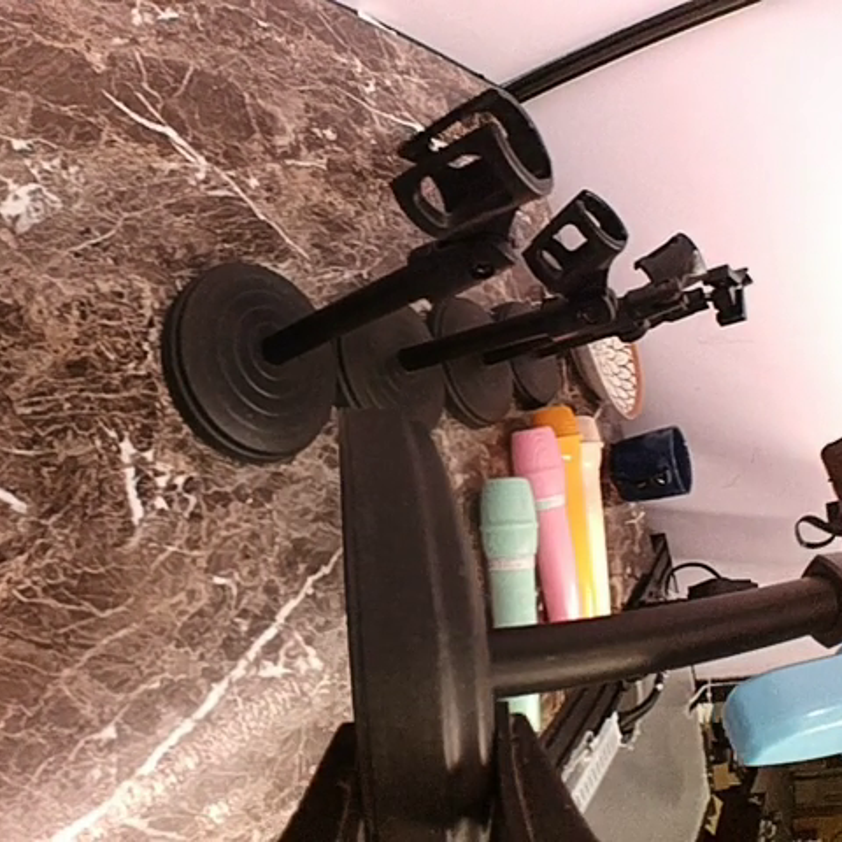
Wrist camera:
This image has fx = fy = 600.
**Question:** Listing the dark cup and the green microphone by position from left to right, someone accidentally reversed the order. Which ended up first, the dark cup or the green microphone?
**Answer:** the dark cup

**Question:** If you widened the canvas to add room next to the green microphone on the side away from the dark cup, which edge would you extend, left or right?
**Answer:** left

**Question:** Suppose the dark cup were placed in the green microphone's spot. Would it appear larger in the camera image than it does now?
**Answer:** yes

